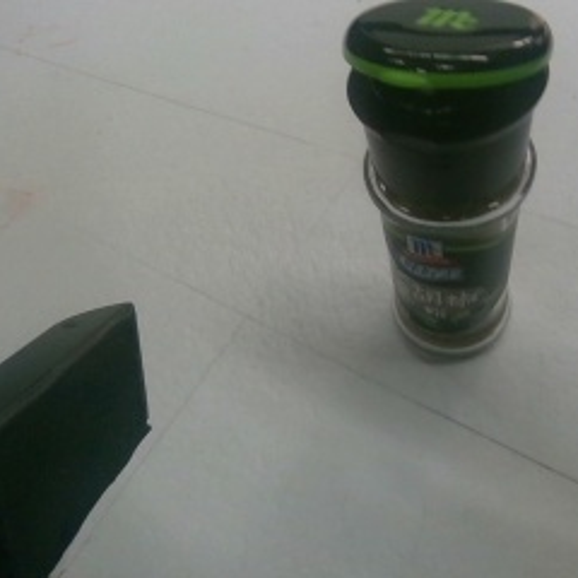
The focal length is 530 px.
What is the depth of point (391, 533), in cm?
16.1
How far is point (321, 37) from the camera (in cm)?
30.3
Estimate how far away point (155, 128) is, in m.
0.282
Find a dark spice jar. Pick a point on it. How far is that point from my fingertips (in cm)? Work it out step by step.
Where the fingertips would meet: at (394, 319), depth ≈ 11.2 cm
Dark spice jar: at (446, 181), depth ≈ 11.4 cm
Forward = object depth − fingertip depth = 11.4 − 11.2 = 0.2 cm
Right of the fingertips ≈ 1.2 cm
Down from the fingertips ≈ -3.0 cm
Distance = √(forward² + right² + down²) = √(0.2² + 1.2² + (-3.0)²) = 3.2 cm
